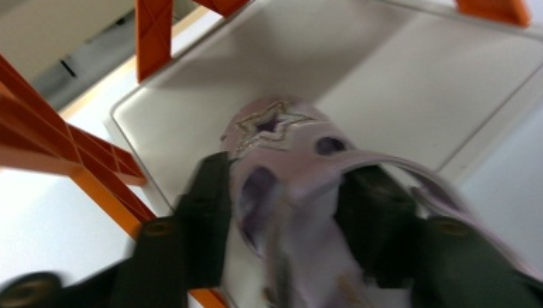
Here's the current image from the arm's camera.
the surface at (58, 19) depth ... 161.1cm
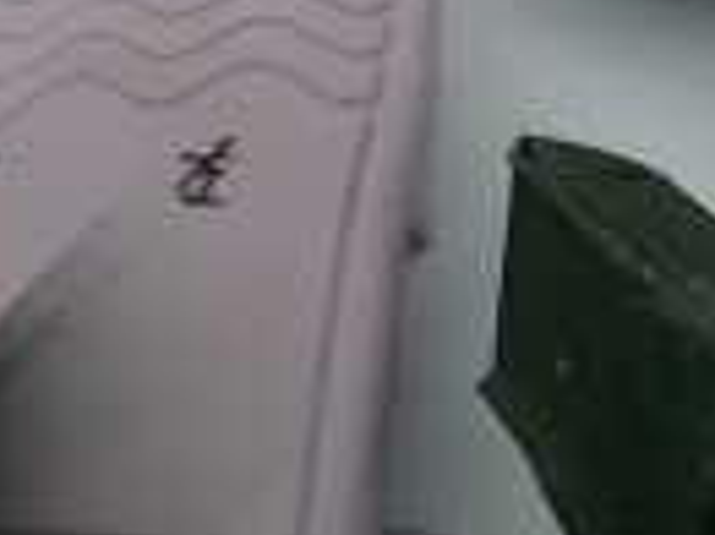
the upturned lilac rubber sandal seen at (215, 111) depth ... 13.6cm
